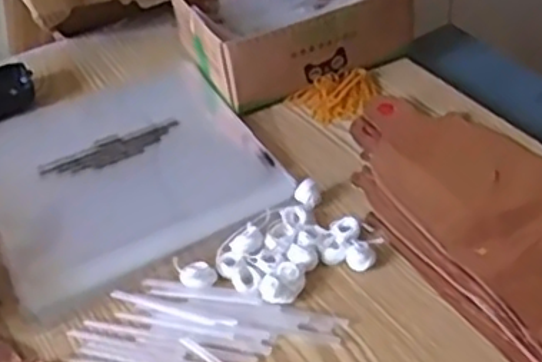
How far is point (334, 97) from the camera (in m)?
0.669
